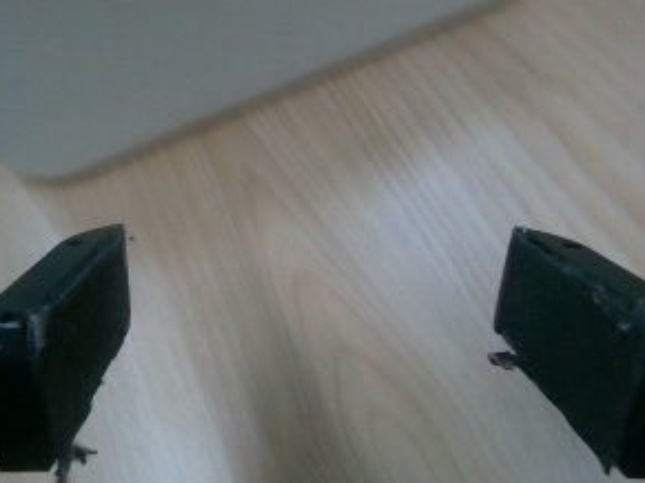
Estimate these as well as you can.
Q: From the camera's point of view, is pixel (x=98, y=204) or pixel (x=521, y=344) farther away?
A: pixel (x=98, y=204)
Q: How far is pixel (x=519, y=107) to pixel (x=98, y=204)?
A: about 17.6 cm
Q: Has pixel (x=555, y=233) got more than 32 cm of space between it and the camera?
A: no
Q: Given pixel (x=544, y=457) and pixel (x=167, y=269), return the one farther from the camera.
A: pixel (x=167, y=269)
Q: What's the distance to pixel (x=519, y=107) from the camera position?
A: about 20.4 cm
